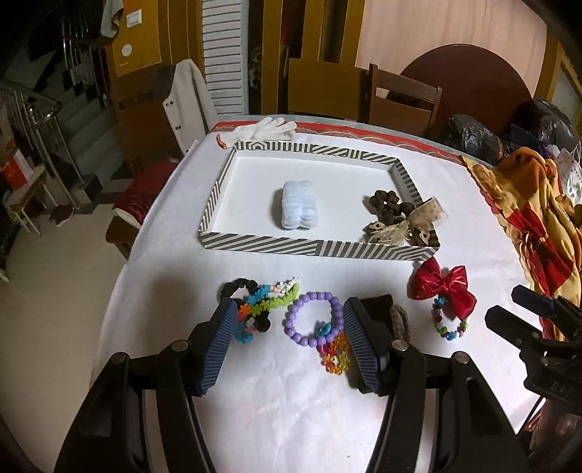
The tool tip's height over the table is 4.6 in.
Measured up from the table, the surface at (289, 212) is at 1.5 in.
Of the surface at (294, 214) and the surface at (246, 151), the surface at (294, 214) is higher.
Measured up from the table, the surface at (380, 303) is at 1.0 in.
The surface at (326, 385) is 0.0 in above the table.
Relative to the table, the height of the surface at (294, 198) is 1.7 in.
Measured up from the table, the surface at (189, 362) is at 6.3 in.
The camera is 9.6 in above the table.
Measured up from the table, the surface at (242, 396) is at 0.0 in.
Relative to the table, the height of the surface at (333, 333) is 0.7 in.
